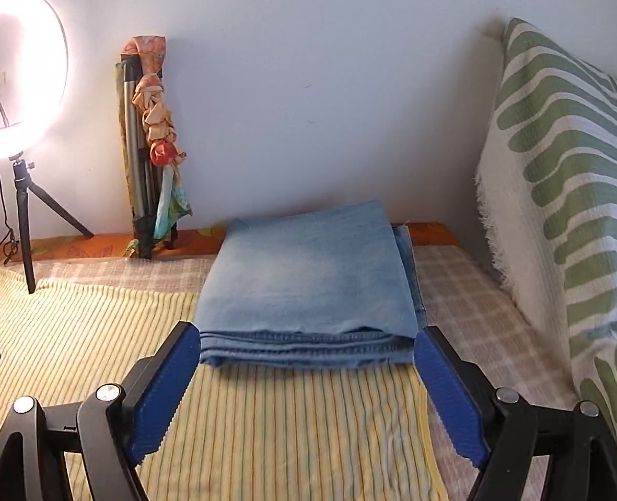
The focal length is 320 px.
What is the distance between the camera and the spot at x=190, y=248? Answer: ~49.2 centimetres
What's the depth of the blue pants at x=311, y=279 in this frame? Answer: ~38.1 centimetres
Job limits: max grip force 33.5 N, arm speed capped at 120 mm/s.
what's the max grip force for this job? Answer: 33.5 N
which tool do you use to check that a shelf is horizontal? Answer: a spirit level
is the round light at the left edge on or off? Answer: The round light is on.
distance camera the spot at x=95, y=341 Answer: ~31.9 centimetres
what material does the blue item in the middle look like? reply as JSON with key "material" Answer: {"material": "denim"}
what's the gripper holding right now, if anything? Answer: nothing, it's empty
